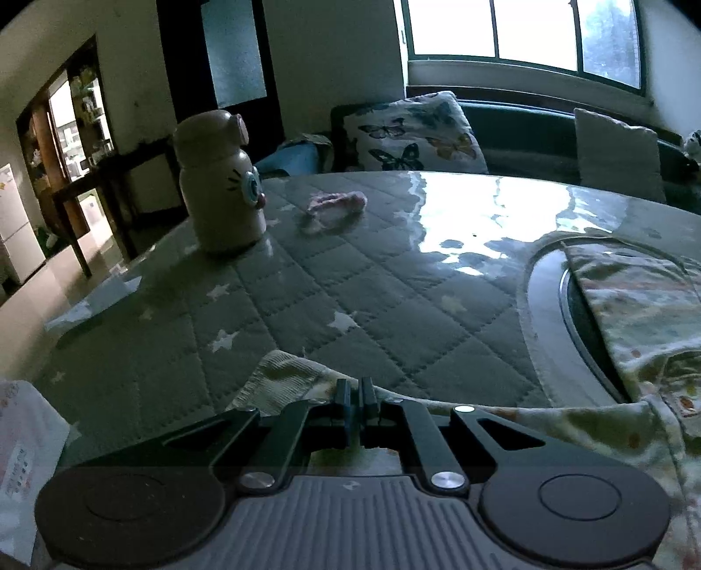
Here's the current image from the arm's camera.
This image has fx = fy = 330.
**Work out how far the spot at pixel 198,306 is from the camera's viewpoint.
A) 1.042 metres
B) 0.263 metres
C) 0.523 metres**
B

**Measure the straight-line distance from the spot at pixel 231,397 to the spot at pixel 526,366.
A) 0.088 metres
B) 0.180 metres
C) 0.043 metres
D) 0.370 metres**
B

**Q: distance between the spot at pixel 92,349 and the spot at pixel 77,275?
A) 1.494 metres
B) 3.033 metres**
B

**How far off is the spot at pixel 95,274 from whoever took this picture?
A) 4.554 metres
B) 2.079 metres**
B

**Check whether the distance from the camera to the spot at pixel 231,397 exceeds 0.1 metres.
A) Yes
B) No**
A

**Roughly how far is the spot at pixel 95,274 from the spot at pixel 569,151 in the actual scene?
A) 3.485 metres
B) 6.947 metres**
A

